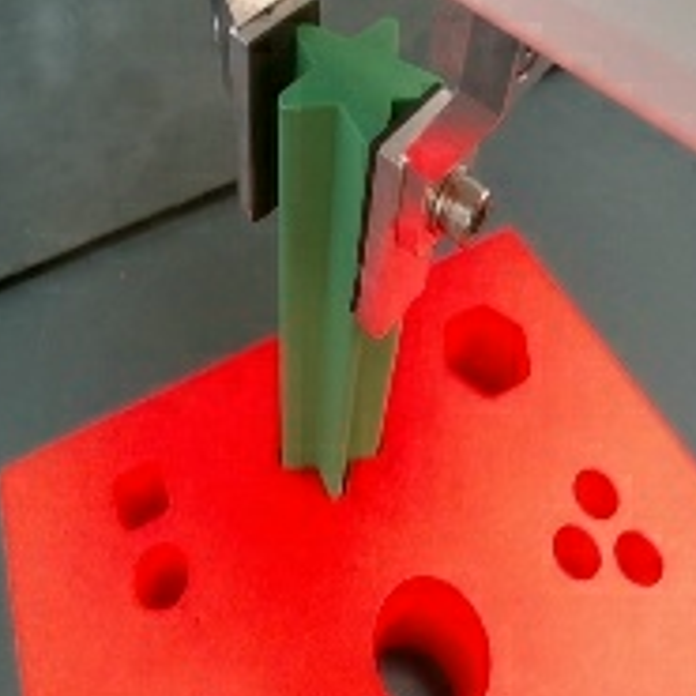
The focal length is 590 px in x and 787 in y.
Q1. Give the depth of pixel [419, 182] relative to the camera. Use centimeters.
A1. 11.2 centimeters.

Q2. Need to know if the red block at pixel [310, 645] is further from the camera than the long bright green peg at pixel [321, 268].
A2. Yes.

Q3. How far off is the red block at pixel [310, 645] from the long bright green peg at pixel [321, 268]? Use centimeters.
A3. 9.0 centimeters.

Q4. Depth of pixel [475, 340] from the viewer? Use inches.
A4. 10.3 inches.

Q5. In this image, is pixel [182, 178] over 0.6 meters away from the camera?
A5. No.

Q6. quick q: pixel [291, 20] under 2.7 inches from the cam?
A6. No.

